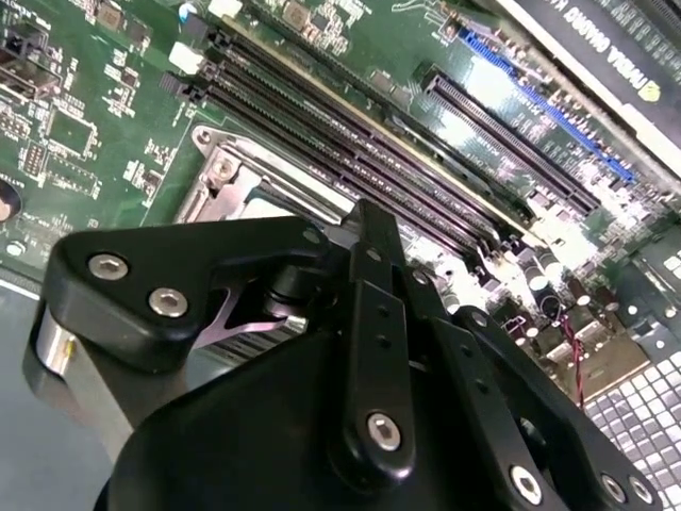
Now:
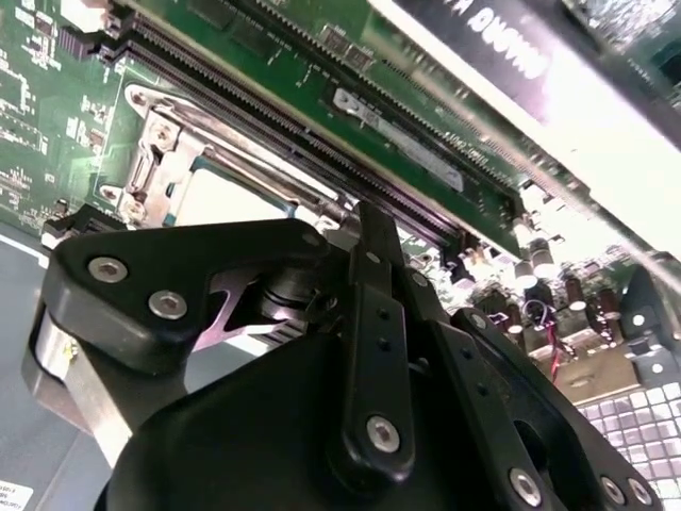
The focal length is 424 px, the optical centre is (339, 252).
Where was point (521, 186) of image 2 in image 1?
[528, 197]
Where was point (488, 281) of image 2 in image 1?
[503, 291]
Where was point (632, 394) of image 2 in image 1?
[645, 371]
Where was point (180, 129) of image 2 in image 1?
[241, 163]
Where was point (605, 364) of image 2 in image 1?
[616, 351]
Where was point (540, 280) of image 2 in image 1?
[548, 282]
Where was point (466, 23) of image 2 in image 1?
[563, 17]
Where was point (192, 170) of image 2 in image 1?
[245, 202]
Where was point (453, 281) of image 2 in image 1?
[482, 284]
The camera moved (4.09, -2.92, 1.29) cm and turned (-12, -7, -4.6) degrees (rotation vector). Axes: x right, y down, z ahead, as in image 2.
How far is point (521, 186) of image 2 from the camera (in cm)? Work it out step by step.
Match in image 1: (528, 197)
Lens distortion: small
With the camera's turn undone = (528, 197) rotated by (12, 7, 4.6) degrees = (614, 115)
Parallax in x = 614 − 521 = 93 px
Pixels from centre = 614 − 339 = 275 px
Depth = (focal length × move right − pixels from centre × move ahead) / parallax = (424 × 4.09 − 275 × 1.29) / 93 = (1734.16 − 354.75) / 93 = 1379.41 / 93 = 14.8 cm
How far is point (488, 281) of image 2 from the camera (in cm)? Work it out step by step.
Match in image 1: (503, 291)
Lens distortion: small
With the camera's turn undone = (503, 291) rotated by (12, 7, 4.6) degrees = (566, 218)
Parallax in x = 566 − 488 = 78 px
Pixels from centre = 566 − 339 = 227 px
Depth = (focal length × move right − pixels from centre × move ahead) / parallax = (424 × 4.09 − 227 × 1.29) / 78 = (1734.16 − 292.83) / 78 = 1441.33 / 78 = 18.5 cm
